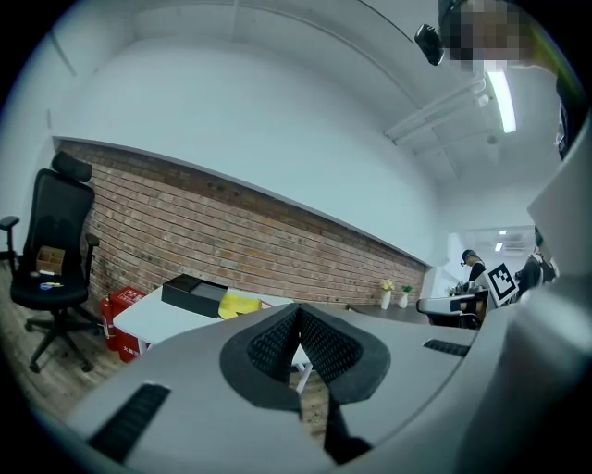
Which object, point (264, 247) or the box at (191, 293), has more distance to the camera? Point (264, 247)
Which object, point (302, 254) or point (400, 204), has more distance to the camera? Point (400, 204)
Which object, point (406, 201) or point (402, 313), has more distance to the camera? Point (406, 201)
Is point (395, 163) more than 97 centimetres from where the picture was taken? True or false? True
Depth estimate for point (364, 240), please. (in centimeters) ~130 centimetres
